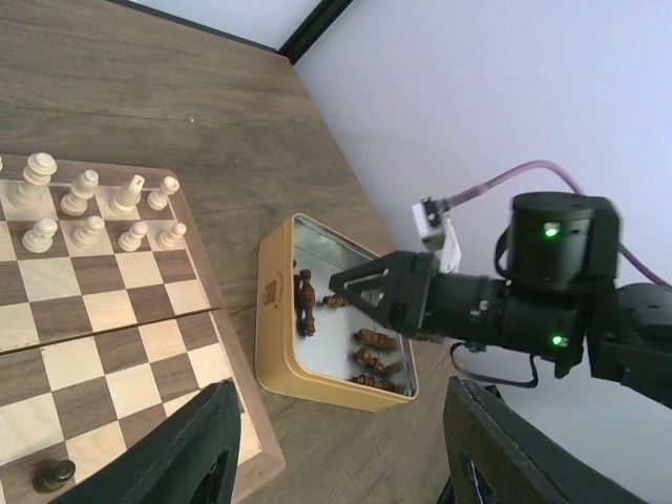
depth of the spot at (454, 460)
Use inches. 3.5 in
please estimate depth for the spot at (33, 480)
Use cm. 22.0 cm
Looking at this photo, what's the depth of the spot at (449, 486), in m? 0.506 m
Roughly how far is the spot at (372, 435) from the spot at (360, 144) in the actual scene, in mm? 518 mm
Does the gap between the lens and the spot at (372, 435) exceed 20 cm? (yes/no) yes
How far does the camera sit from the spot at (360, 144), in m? 0.774 m
